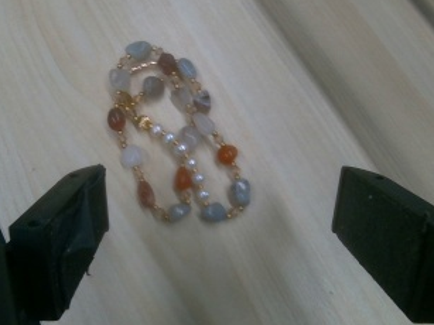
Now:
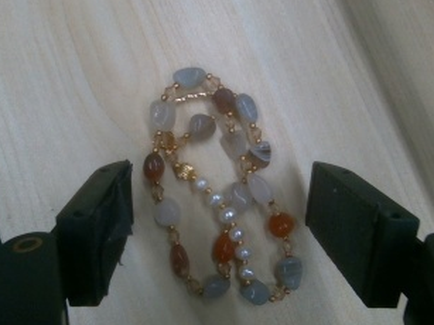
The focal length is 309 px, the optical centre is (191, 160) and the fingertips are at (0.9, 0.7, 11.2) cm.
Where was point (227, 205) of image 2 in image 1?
[180, 142]
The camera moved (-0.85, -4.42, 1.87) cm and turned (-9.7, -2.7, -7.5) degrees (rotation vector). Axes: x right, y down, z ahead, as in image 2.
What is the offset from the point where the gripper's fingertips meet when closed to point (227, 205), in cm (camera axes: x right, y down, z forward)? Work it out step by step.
Match in image 1: (180, 142)
Lens distortion: small
Without the rotation = (180, 142) rotated by (9.7, 2.7, 7.5) degrees = (200, 88)
Parallax in y = 88 − 205 = -117 px
Pixels from centre = 88 − 160 = -72 px
Depth = (focal length × move down − pixels from centre × move ahead) / parallax = (309 × (-4.42) − (-72) × 1.87) / (-117) = (-1365.78 − (-134.64)) / (-117) = -1231.14 / (-117) = 10.5 cm
Right of the camera = (x − centre x) × depth / focal length = (227 − 191) × 10.5 / 309 = 1.2 cm
Down from the camera = (y − centre y) × depth / focal length = (205 − 160) × 10.5 / 309 = 1.5 cm
From the fingertips = (right, down, depth) − fingertips = (1.2, 1.5, 10.5) − (0.9, 0.7, 11.2) = (0.3, 0.8, -0.7) cm
Would closing now pinch that exact spot? yes
